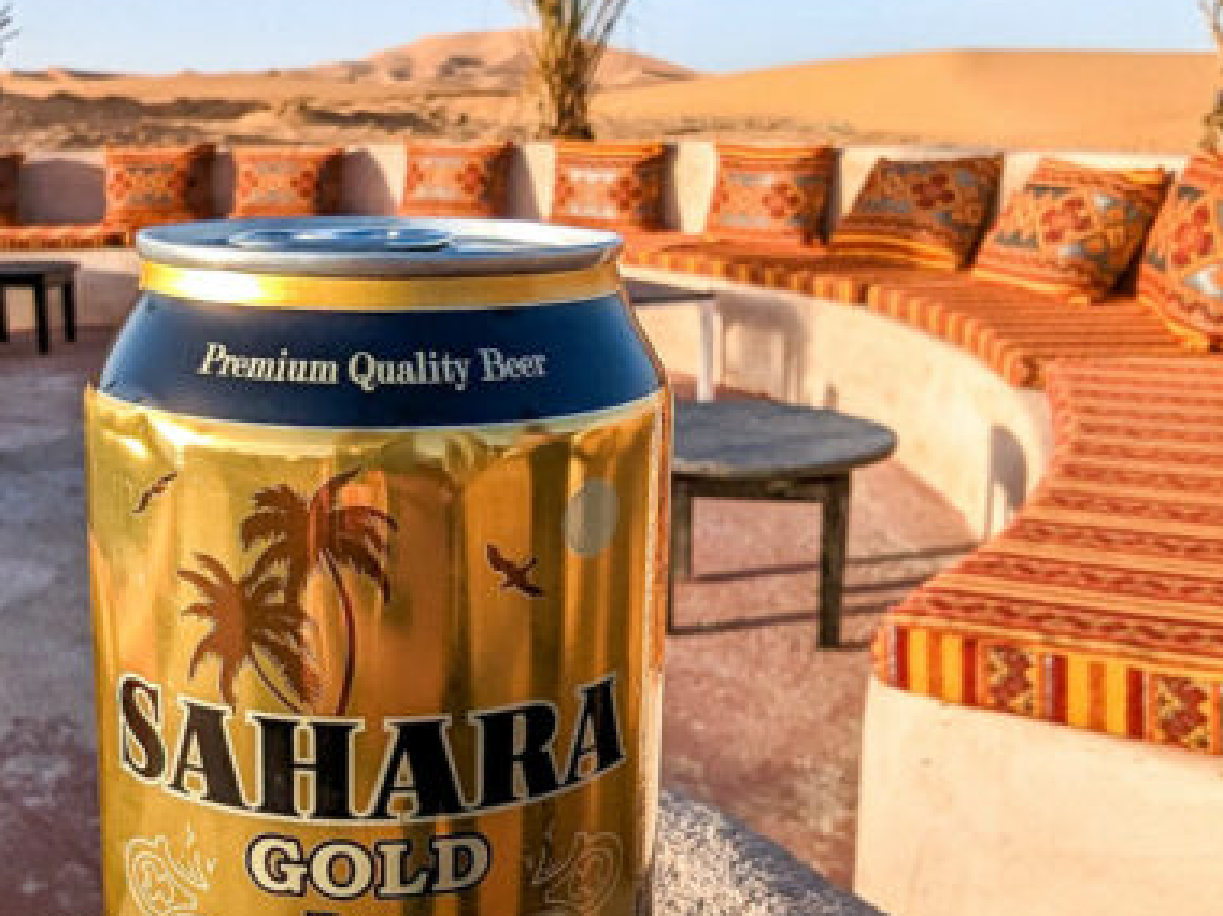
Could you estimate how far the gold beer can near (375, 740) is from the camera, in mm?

198 millimeters

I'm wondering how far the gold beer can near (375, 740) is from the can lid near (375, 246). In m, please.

0.055 meters

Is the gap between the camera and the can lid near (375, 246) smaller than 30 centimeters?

Yep

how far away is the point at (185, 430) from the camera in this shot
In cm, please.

20.1 centimeters

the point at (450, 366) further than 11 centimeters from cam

Yep

